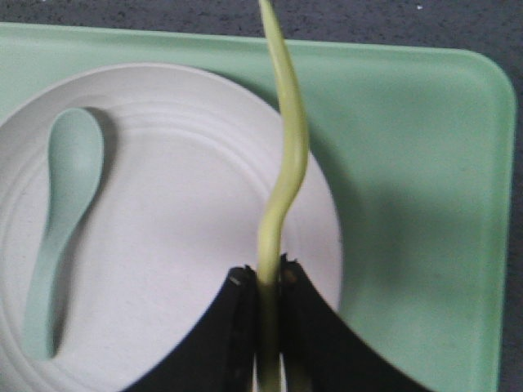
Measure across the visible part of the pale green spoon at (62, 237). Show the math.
Physical span ≈ 14.4 cm
Opposite edges: (46, 358), (81, 108)
Span in the image = √((81 − 46)² + (358 − 108)²) = 252 px
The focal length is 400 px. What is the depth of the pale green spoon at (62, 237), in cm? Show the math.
Depth = focal length × physical span / span in the image = 400 × 14.4 / 252 = 22.9 cm
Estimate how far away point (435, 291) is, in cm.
23.2
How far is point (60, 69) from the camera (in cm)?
25.4
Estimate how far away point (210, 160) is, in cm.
24.4
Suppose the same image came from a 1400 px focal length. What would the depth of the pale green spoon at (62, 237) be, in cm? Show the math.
Depth = focal length × physical span / span in the image = 1400 × 14.4 / 252 = 80.0 cm
